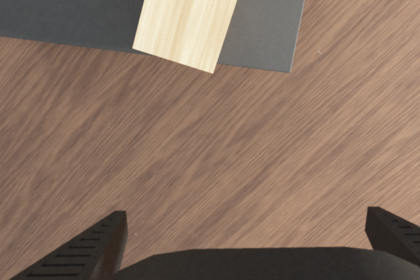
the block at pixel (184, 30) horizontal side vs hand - Left
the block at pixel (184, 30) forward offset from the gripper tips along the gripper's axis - 5.0 in
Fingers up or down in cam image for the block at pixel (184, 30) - Up
